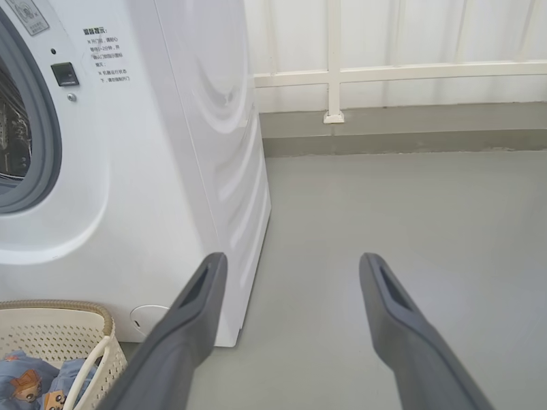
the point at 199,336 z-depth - 8.1 cm
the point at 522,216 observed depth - 76.0 cm
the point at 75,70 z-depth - 32.8 cm
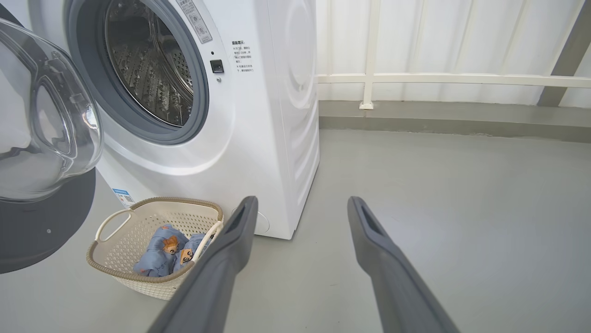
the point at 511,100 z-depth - 110.4 cm
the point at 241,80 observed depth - 38.4 cm
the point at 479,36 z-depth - 91.8 cm
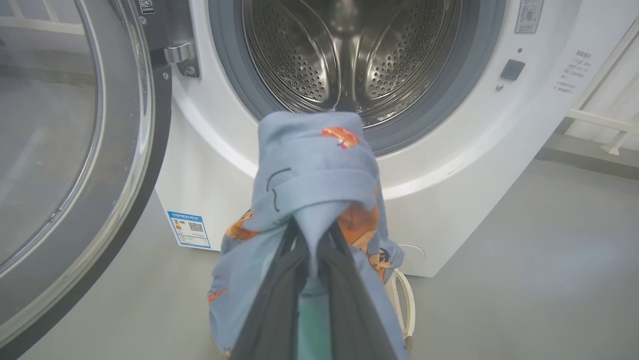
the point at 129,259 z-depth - 50.5 cm
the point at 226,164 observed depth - 38.0 cm
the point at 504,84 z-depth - 30.0 cm
